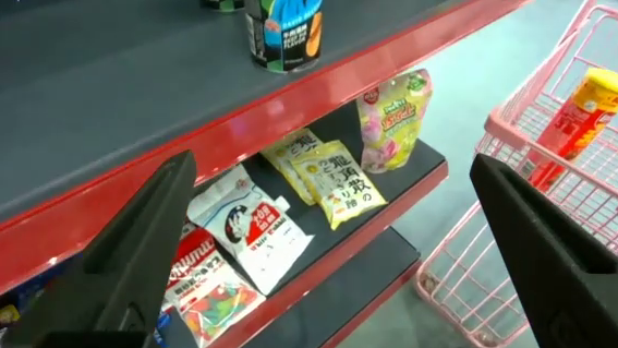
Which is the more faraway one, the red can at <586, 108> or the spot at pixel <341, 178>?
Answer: The spot at pixel <341, 178>
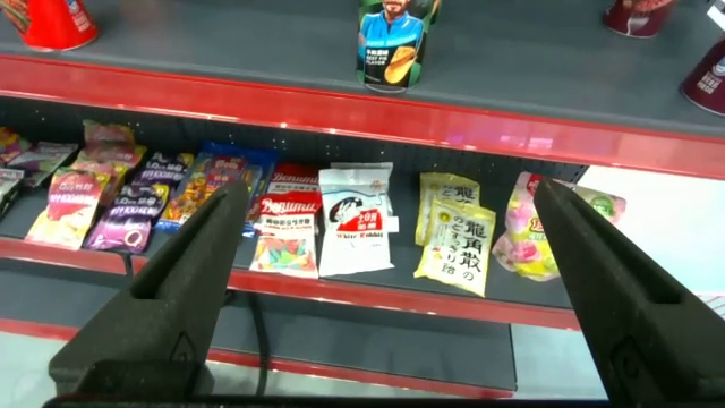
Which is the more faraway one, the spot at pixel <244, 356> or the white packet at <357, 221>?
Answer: The spot at pixel <244, 356>
